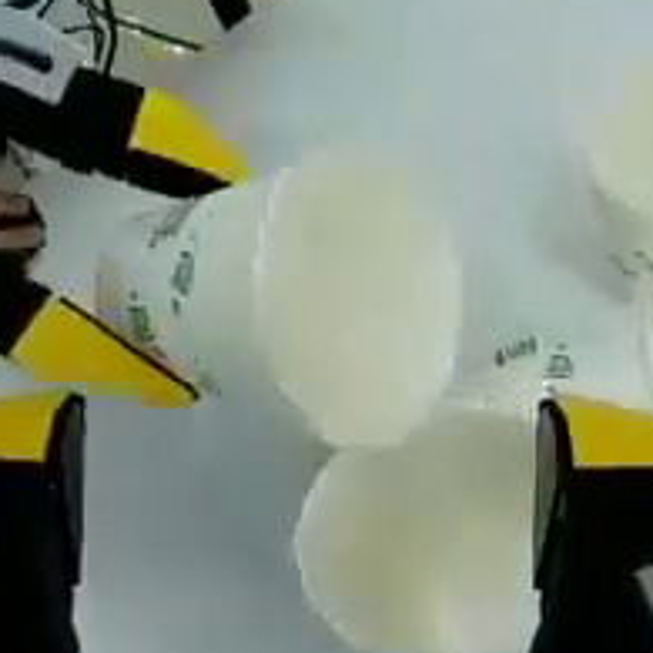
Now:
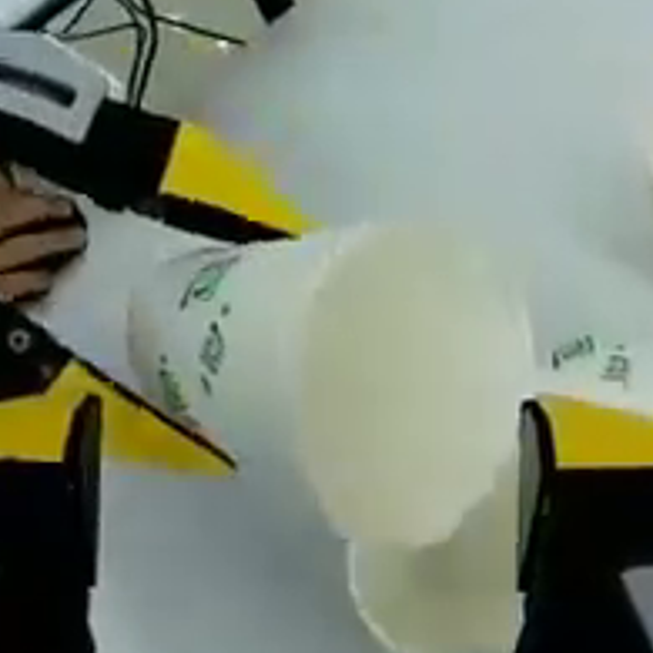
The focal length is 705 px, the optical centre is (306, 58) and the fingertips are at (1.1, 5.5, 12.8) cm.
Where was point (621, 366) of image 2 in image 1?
[563, 365]
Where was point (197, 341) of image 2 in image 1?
[167, 270]
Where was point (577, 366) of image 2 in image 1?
[521, 365]
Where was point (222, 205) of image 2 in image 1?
[185, 161]
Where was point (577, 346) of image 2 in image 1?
[521, 346]
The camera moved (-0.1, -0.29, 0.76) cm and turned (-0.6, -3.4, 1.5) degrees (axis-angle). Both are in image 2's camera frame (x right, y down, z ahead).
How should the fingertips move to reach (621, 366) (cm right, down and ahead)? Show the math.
In image 1: (563, 365)
Lens distortion: too large to triangulate
Depth by eye ~ 19.2 cm
Right of the camera ~ 9.9 cm
Down from the camera ~ 9.8 cm
From the fingertips = (right, down, depth) - fingertips = (9.9, 9.8, 19.2) - (1.1, 5.5, 12.8) = (8.8, 4.3, 6.4) cm
Between the fingers? no
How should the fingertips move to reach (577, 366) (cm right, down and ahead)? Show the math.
In image 1: (521, 365)
Lens distortion: too large to triangulate
Depth by eye ~ 20.3 cm
Right of the camera ~ 8.9 cm
Down from the camera ~ 10.1 cm
From the fingertips = (right, down, depth) - fingertips = (8.9, 10.1, 20.3) - (1.1, 5.5, 12.8) = (7.8, 4.6, 7.5) cm
Between the fingers? no
